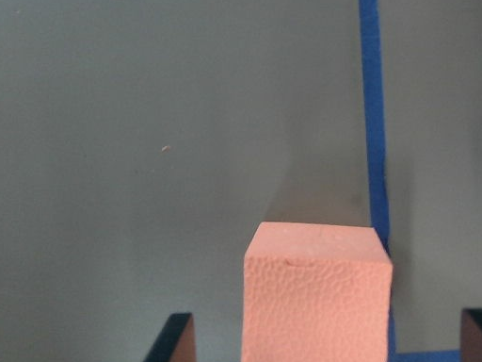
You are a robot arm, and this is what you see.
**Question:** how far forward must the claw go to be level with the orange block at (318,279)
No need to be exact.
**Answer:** 1 cm

